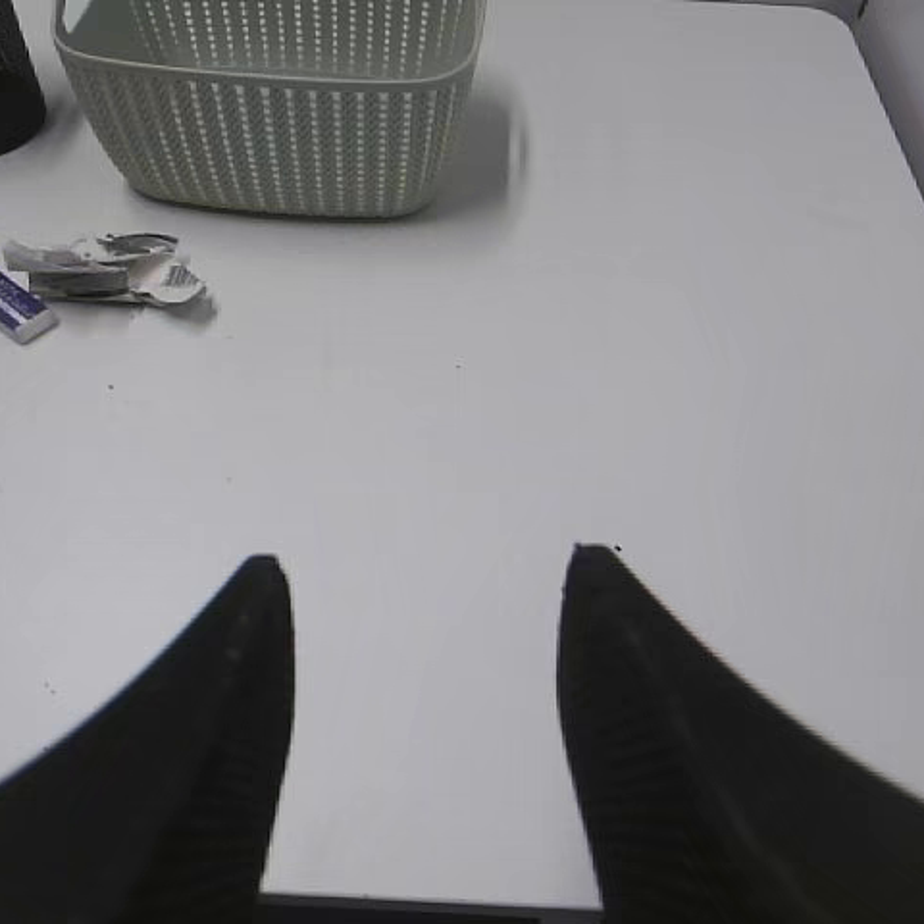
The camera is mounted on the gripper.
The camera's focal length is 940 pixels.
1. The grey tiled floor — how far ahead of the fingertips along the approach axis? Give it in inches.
can't see any grey tiled floor
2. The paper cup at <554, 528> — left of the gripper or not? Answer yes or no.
not in view
